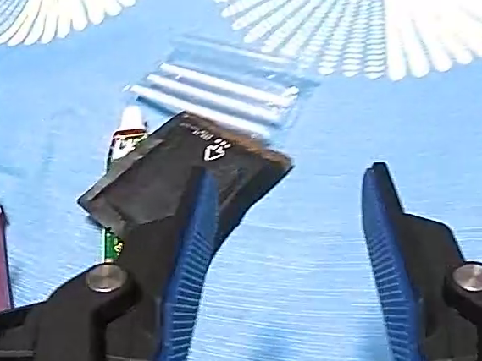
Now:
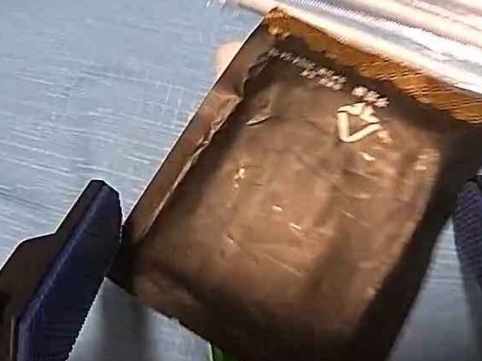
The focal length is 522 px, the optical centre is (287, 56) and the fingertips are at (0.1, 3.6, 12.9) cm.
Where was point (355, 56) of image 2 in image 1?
[202, 121]
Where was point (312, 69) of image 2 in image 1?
[189, 127]
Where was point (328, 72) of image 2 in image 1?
[197, 128]
